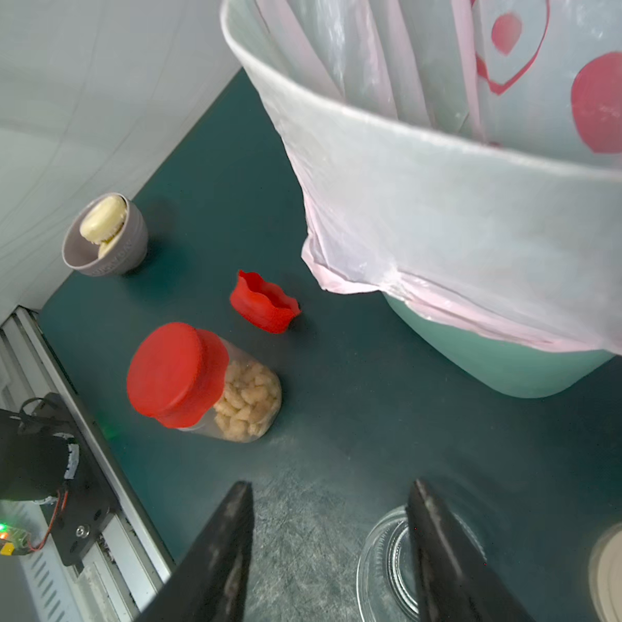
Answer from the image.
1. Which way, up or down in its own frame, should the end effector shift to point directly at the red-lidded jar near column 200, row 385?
Down.
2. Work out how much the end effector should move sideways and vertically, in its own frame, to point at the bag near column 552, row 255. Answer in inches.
2.2 in to the right, 2.3 in up.
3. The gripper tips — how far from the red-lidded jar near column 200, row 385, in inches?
7.0 in.
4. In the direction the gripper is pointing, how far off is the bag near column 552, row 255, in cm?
2.2 cm.
